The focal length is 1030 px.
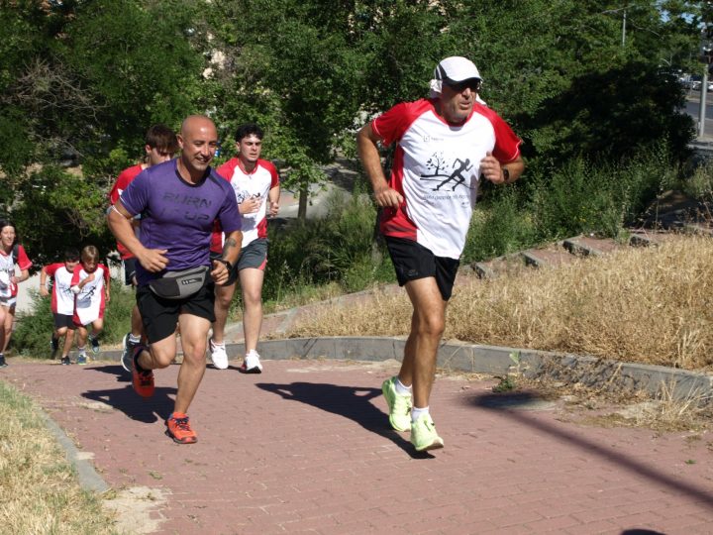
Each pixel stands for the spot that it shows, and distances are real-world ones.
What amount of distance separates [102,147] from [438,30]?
838 cm

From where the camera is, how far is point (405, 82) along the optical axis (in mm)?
15859

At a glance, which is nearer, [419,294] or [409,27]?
[419,294]

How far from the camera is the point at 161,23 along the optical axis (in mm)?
22188

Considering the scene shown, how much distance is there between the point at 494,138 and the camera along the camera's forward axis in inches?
236

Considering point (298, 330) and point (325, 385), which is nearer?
point (325, 385)

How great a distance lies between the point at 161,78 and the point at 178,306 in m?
15.3

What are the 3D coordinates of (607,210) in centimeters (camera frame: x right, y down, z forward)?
(338, -77, 1391)

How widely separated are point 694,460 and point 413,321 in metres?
1.72

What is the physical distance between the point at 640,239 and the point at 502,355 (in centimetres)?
525

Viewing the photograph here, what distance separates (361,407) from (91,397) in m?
2.02

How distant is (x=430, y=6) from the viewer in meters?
16.3

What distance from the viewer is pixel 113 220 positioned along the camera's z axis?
6.14 m

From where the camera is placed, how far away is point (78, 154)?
20.9 metres

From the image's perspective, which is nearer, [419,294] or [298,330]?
[419,294]

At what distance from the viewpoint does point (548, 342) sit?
25.7 ft

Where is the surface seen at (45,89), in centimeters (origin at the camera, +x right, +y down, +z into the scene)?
(-593, -338, 1966)

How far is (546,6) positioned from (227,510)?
13.7 meters

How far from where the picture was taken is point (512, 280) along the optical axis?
976cm

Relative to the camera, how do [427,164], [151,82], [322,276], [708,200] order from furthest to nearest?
1. [151,82]
2. [322,276]
3. [708,200]
4. [427,164]

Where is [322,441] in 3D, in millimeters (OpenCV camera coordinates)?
(-205, 1040, 6184)

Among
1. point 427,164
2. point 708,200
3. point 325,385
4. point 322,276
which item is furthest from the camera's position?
point 322,276

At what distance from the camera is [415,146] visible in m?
5.86
